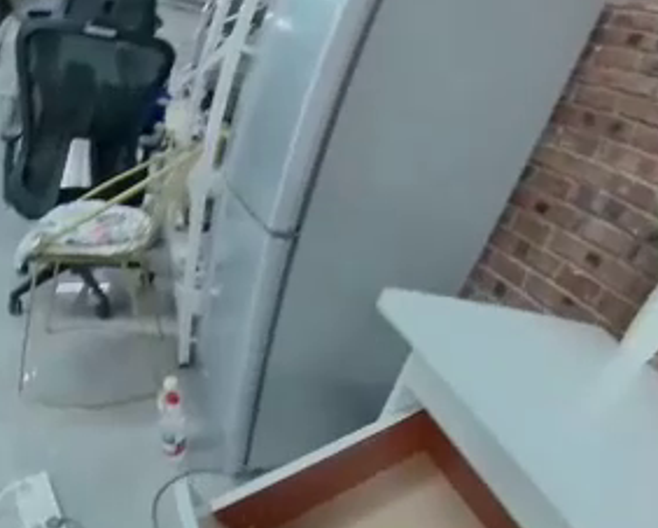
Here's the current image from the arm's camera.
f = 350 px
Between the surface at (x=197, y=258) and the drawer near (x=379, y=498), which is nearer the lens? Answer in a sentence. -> The drawer near (x=379, y=498) and the surface at (x=197, y=258) differ in depth, and the closer of them is the drawer near (x=379, y=498).
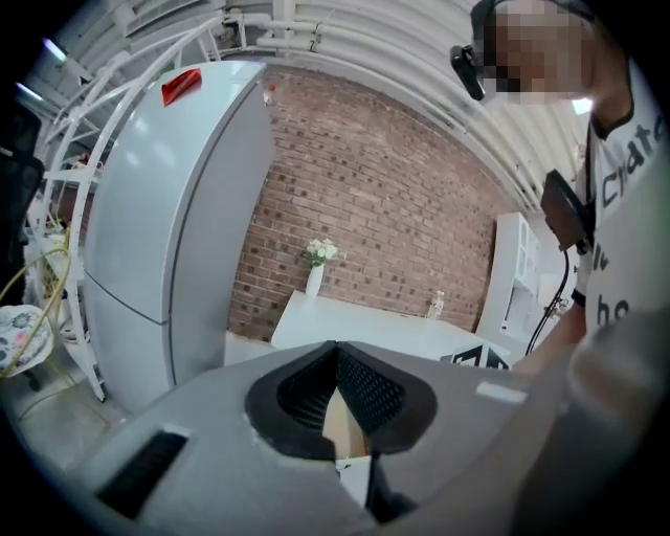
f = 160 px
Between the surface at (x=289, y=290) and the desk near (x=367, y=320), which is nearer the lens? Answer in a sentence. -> The desk near (x=367, y=320) and the surface at (x=289, y=290) differ in depth, and the closer of them is the desk near (x=367, y=320).
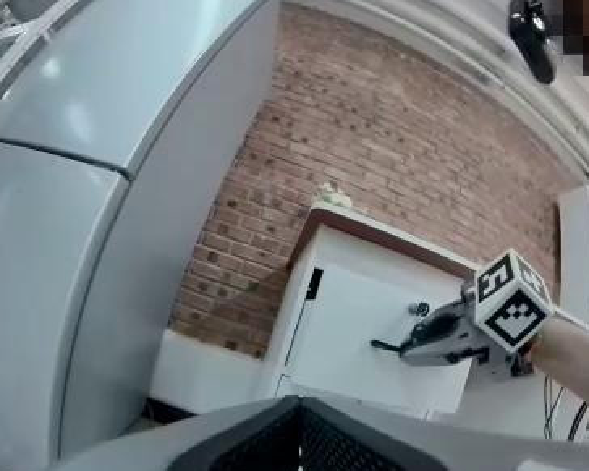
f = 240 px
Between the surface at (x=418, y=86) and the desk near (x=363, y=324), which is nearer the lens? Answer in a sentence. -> The desk near (x=363, y=324) and the surface at (x=418, y=86) differ in depth, and the closer of them is the desk near (x=363, y=324).
